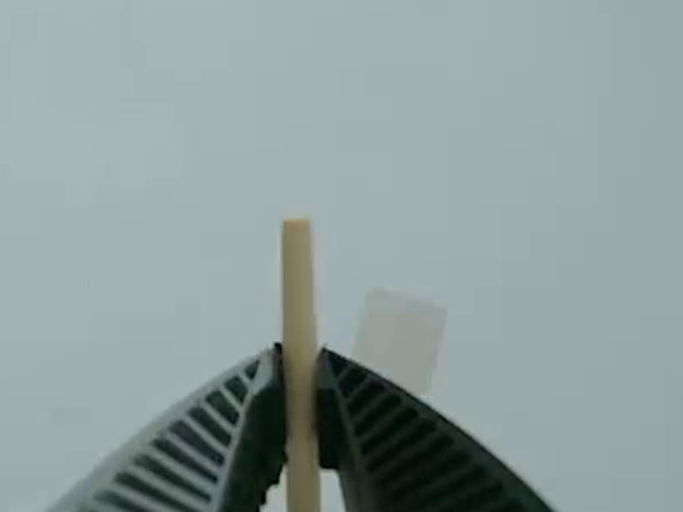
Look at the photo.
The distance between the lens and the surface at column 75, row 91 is 405 mm.
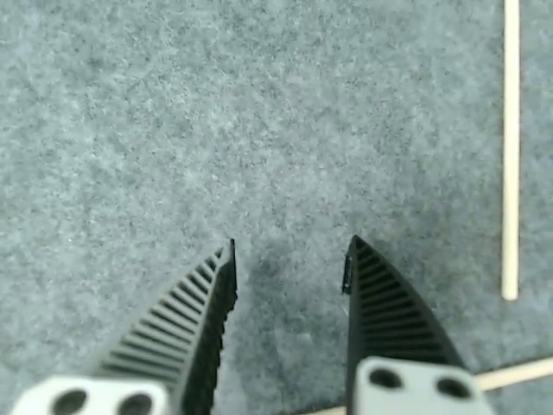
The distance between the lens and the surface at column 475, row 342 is 159 mm.
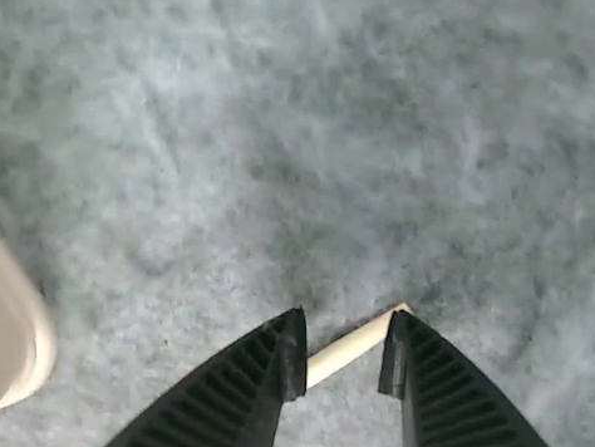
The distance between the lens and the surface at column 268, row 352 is 112 mm.
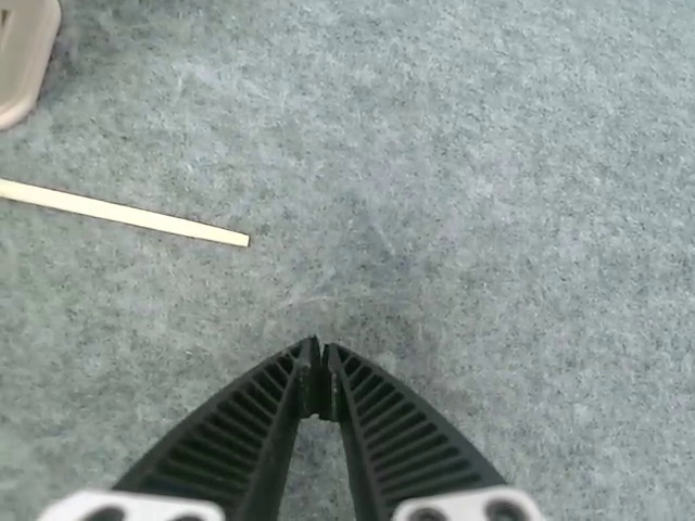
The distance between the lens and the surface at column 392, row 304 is 197 mm.
